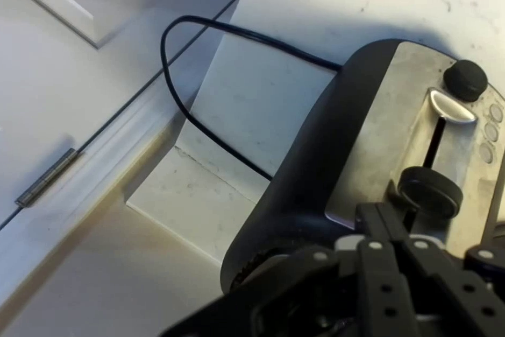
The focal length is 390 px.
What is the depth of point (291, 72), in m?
0.373
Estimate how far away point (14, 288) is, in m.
0.452
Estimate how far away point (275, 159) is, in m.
0.489
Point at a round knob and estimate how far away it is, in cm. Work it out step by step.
Position in the image: (465, 81)
Edges: (451, 66), (480, 95)
Span in pixels = √((480 - 451)² + (95 - 66)²) = 41 px
Real span ≈ 2.7 cm
Depth = focal length · real span / span in pixels = 390 · 2.7 / 41 = 25.7 cm
